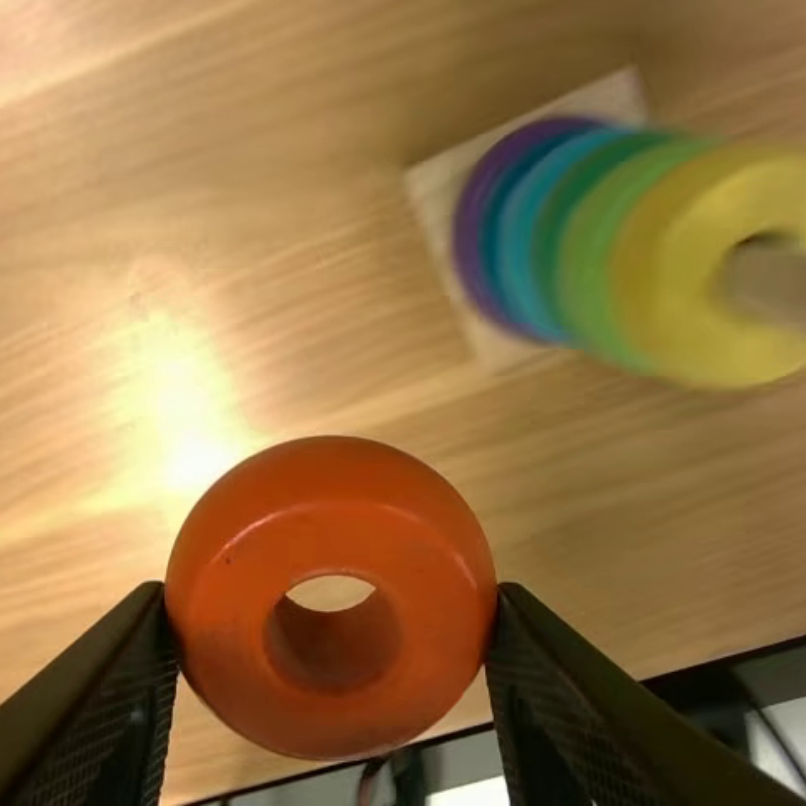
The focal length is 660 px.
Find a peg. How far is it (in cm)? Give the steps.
Position in the image: (795, 291)
Opposite edges: (785, 323), (798, 254)
Size in the image = √((798 − 785)² + (323 − 254)²) = 70 px
Actual size ≈ 1.2 cm
Depth = focal length × actual size ÷ size in the image = 660 × 1.2 ÷ 70 = 11.3 cm
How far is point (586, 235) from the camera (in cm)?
14.9
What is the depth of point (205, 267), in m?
0.26
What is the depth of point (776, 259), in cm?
11.6
